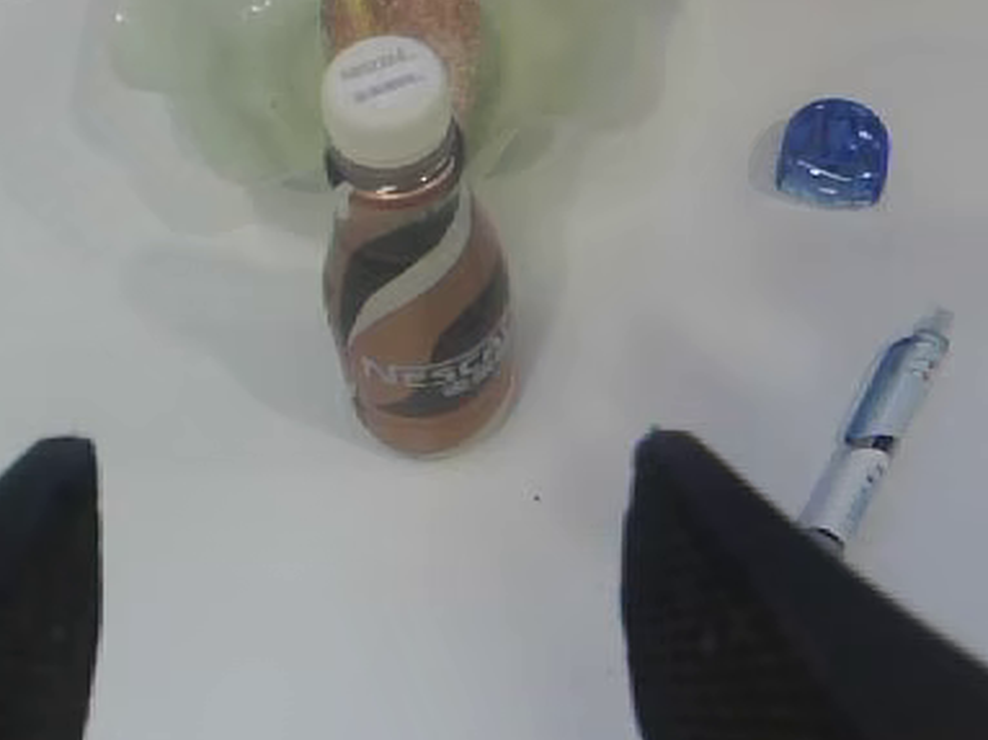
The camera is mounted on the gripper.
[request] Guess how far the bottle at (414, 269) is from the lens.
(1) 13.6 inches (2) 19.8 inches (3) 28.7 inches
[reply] 1
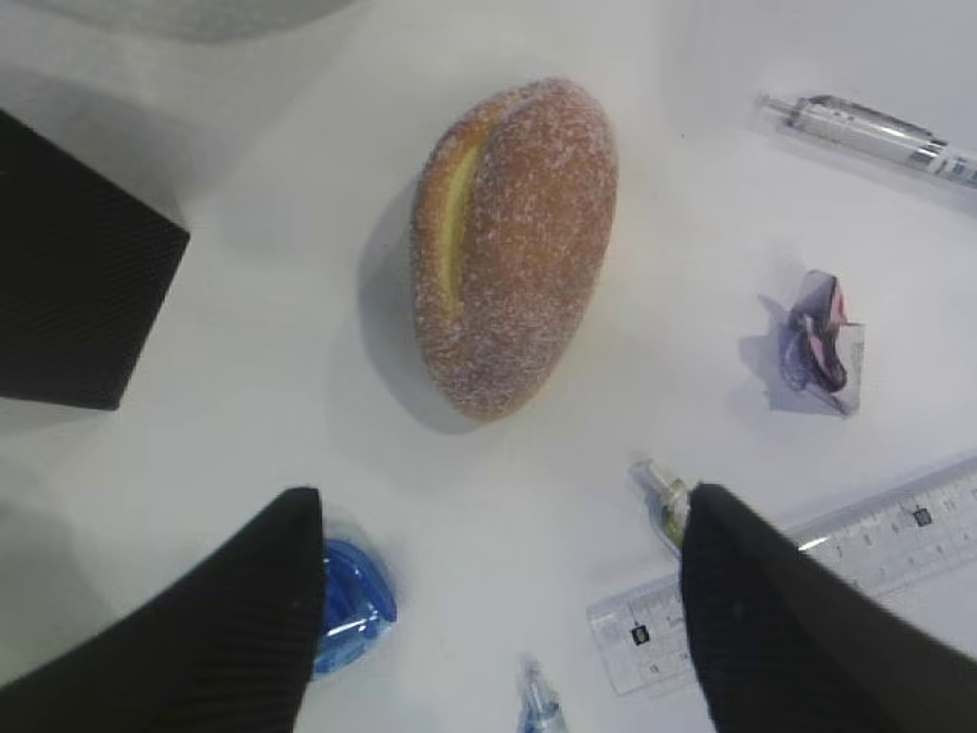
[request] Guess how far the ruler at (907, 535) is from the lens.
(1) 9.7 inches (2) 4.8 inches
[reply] 1
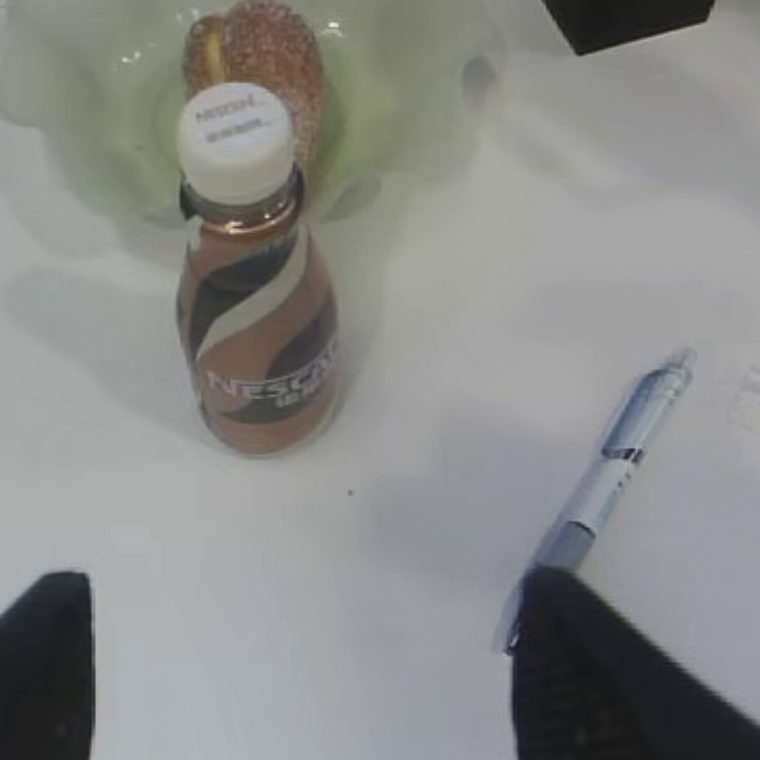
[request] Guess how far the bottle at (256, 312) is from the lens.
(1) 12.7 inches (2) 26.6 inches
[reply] 1
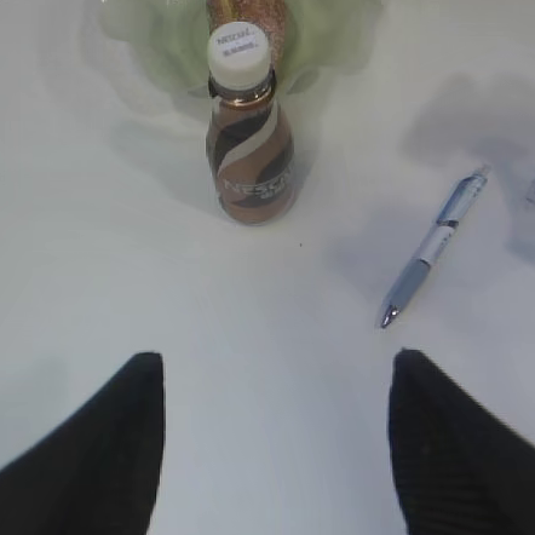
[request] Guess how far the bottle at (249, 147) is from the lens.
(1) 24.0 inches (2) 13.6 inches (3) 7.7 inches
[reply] 2
